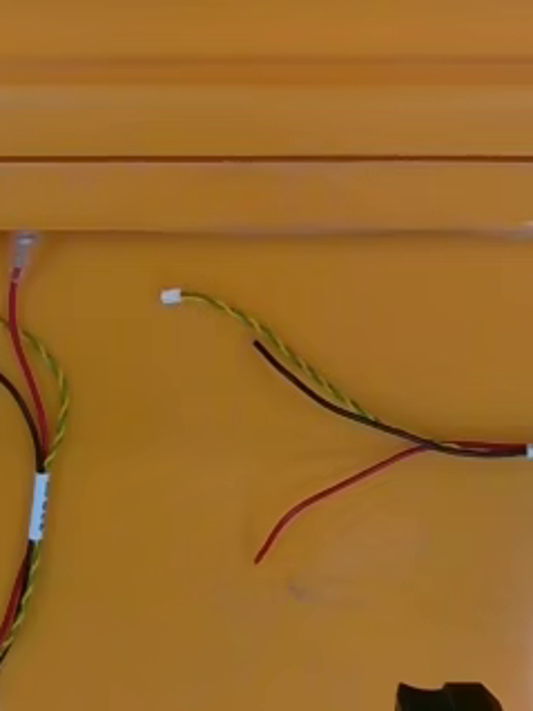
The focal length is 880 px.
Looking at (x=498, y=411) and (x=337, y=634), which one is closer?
(x=498, y=411)

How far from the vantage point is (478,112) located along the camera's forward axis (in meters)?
0.19

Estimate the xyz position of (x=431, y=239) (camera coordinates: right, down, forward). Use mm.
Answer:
(48, -34, 260)

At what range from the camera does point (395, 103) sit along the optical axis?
0.18m

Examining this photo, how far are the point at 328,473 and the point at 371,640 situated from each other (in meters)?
0.06

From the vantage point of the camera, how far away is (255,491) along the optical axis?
0.933 feet

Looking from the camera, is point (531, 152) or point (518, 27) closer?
point (531, 152)

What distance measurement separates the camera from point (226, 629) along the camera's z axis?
30.1 cm

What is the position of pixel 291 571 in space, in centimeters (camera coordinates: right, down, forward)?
(0.7, 7.0, 29.5)

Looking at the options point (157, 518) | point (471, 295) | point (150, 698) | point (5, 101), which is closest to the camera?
point (5, 101)

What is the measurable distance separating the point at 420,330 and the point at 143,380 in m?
0.09

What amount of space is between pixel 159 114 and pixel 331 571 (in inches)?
6.71

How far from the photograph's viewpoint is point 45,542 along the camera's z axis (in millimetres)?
287

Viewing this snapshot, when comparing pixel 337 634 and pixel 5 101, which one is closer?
pixel 5 101

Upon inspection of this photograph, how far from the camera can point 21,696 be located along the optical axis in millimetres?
307

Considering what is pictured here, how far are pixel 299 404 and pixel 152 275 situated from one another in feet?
0.20

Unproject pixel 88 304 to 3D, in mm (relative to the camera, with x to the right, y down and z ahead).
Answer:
(-54, -16, 262)

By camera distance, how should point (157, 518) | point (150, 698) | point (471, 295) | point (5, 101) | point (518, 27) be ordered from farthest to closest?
point (150, 698) → point (157, 518) → point (471, 295) → point (518, 27) → point (5, 101)

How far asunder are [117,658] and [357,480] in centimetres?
10.3

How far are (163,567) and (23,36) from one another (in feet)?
0.56

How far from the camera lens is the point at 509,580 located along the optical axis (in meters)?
0.30

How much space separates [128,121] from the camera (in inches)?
7.21

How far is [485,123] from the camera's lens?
0.19 metres
